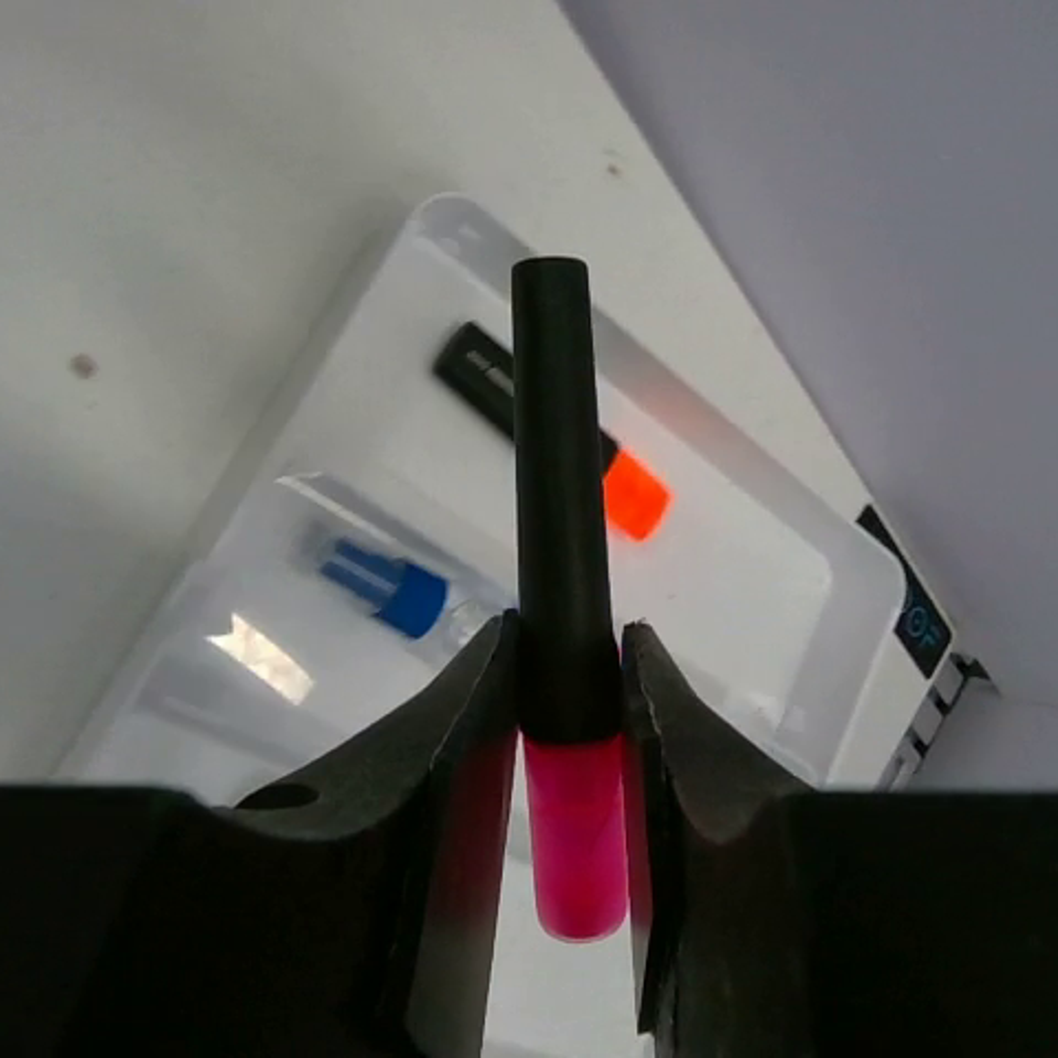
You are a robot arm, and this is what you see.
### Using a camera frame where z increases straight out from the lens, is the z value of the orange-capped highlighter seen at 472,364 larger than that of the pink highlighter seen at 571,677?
Yes.

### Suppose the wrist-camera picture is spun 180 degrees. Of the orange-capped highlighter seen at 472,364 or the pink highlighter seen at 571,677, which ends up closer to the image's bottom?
The orange-capped highlighter.

